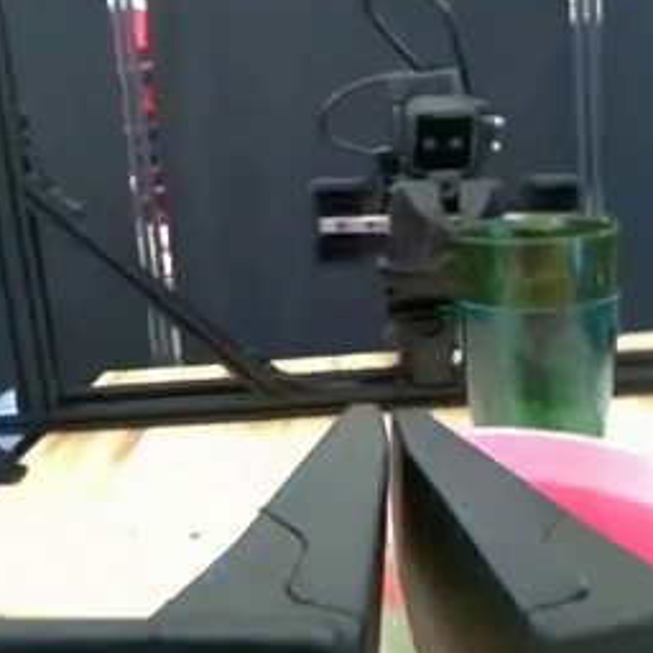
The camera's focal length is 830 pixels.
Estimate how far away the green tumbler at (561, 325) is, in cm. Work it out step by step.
True span ≈ 8.2 cm
Edge pixels: (462, 325), (618, 325)
Span in the image = 618 − 462 = 156 px
Depth = focal length × true span / span in the image = 830 × 8.2 / 156 = 43.6 cm
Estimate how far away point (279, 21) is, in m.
1.569
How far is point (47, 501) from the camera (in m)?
0.624
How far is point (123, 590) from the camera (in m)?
0.488
